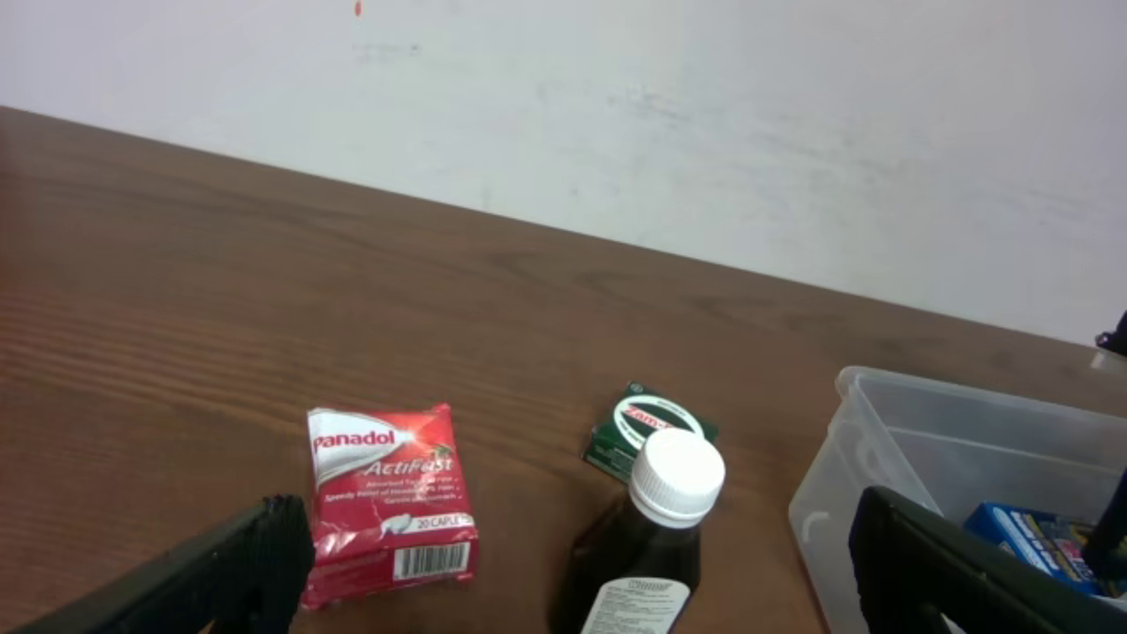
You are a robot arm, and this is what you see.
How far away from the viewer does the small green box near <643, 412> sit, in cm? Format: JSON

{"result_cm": 34.8}

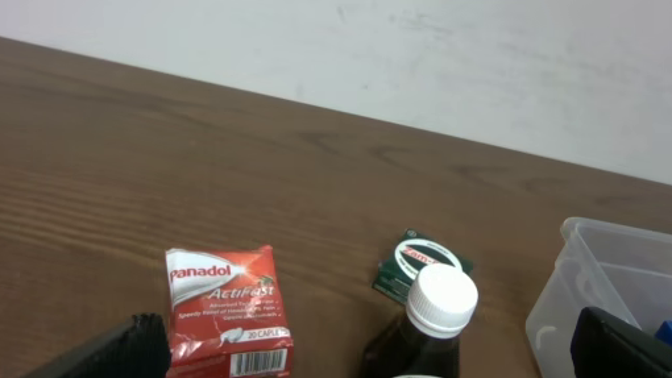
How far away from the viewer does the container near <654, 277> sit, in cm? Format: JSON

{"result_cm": 31.3}

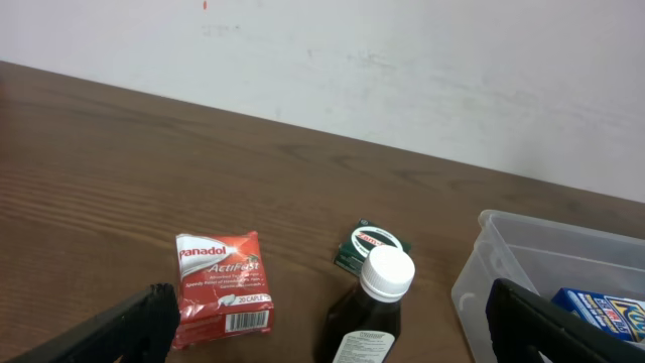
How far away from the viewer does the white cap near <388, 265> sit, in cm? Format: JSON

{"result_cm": 19.5}

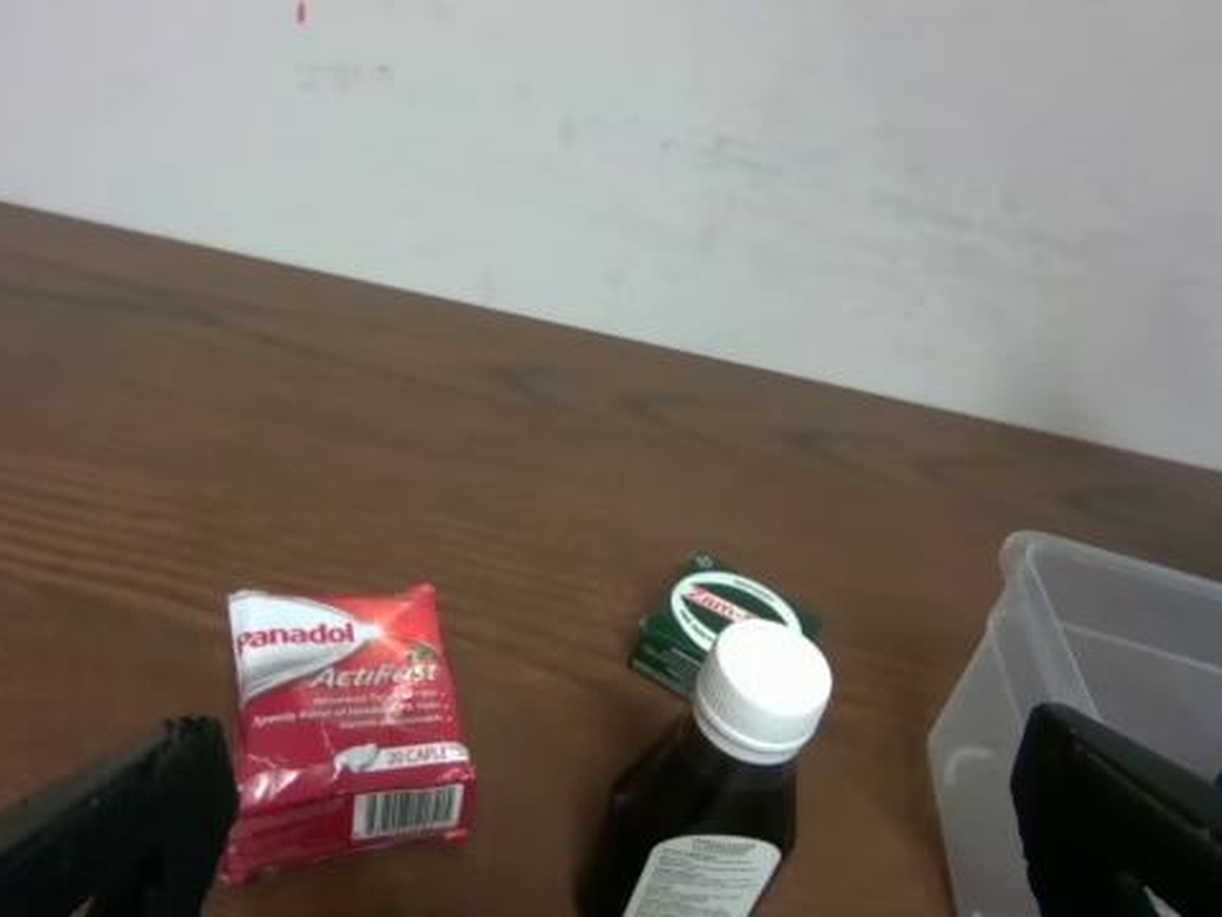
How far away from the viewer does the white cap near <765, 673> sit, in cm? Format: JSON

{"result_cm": 19.5}

